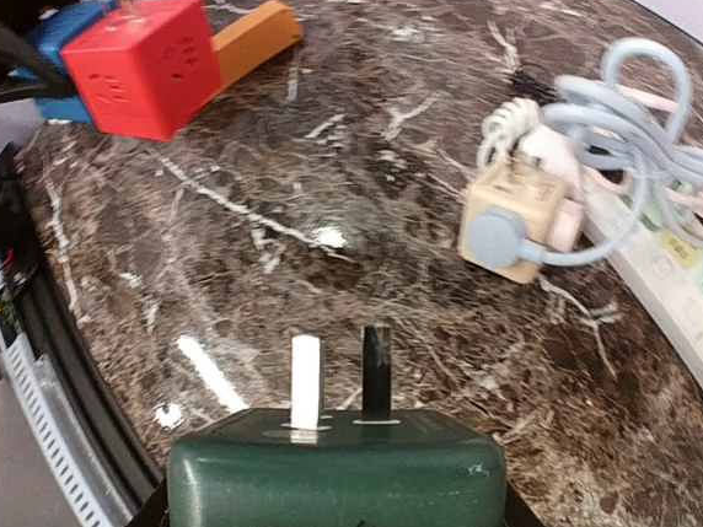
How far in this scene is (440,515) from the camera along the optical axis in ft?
0.179

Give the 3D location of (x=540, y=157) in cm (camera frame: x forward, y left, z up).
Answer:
(29.1, -14.3, 8.0)

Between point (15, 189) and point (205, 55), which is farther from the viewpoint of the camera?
point (15, 189)

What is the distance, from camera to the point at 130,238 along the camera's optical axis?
38.8cm

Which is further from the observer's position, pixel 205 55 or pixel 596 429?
pixel 596 429

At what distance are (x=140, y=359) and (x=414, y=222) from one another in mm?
268

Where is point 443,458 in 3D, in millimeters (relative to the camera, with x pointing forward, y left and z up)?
(58, -14, -29)

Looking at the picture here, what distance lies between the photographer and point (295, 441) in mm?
63

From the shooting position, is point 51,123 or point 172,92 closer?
point 172,92

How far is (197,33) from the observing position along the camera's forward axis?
18.4 cm

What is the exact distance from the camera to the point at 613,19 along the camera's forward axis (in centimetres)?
35.6

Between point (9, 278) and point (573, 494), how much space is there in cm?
63.0

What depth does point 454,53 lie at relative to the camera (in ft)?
1.239

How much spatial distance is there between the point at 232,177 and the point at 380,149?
0.141 metres

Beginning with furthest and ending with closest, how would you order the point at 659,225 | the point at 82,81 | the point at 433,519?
the point at 659,225 → the point at 82,81 → the point at 433,519

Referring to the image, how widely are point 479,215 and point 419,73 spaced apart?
0.687ft

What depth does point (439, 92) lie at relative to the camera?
1.199ft

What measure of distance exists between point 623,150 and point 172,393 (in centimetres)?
37.2

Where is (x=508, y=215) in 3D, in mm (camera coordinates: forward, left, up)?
(233, -91, 28)

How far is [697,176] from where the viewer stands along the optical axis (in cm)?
19.0

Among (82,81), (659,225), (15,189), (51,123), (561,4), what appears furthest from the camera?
(51,123)

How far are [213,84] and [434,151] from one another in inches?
7.92

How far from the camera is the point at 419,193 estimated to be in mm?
337
